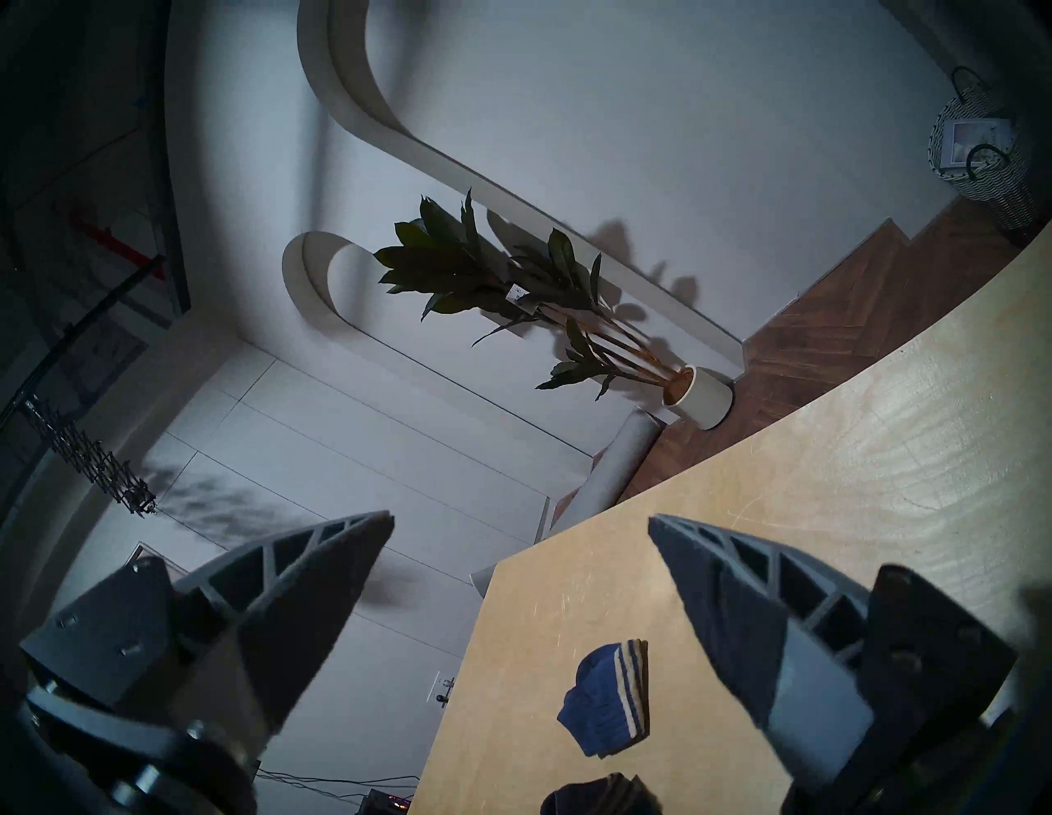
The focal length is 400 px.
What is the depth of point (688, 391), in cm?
158.8
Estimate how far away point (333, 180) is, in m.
1.586
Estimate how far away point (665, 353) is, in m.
1.754
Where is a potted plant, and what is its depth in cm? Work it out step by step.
Pixel: (444, 259)
Opposite edges: (399, 222), (726, 413)
Size in the image = √((726 - 399)² + (413 - 222)²) = 379 px
Physical size ≈ 147.0 cm
Depth = focal length × physical size / size in the image = 400 × 147.0 / 379 = 155.1 cm
